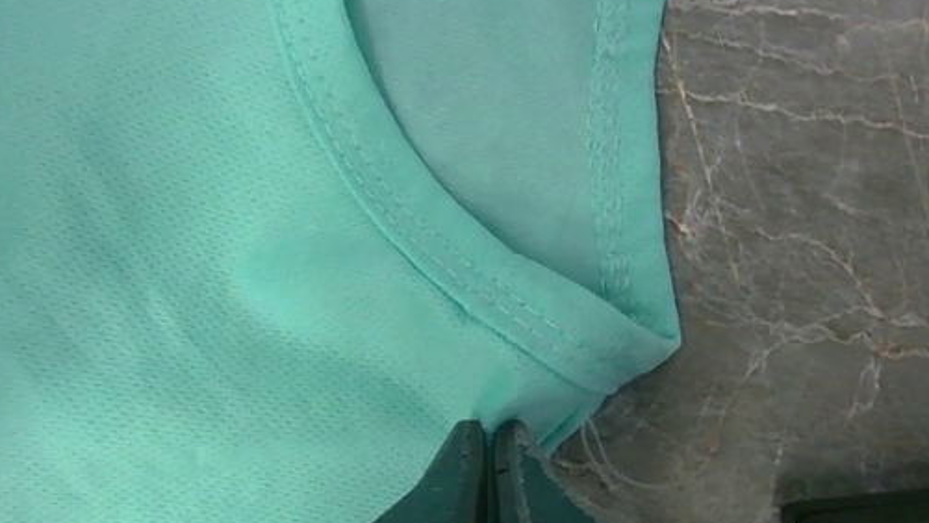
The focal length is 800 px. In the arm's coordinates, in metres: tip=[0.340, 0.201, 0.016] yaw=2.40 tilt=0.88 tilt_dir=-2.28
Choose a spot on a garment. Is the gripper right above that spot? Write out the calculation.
Garment: pixel (145, 306)
Going straight down, the gripper lands at: (490, 435)
Gap right in the image ≈ -0.063 m
Gap up in the image ≈ 0.024 m
Image right, in the arm's axes = (cos(yaw), sin(yaw)) = (cos(2.40), sin(2.40)) = (-0.737, 0.675)
Image up, in the arm's axes = (-sin(yaw), cos(yaw)) = (-0.675, -0.737)
Move = gap right · image right + gap up · image up = -0.063 · (-0.737, 0.675) + 0.024 · (-0.675, -0.737) = (0.030, -0.060) m
Target = tip + move = (0.340, 0.201) + (0.030, -0.060) = (0.370, 0.141) m
Length of the move = √(0.030² + (-0.060)²) = 0.067 m
Lined up (within 0.02 m)? 0.067 ≥ 0.02, so no
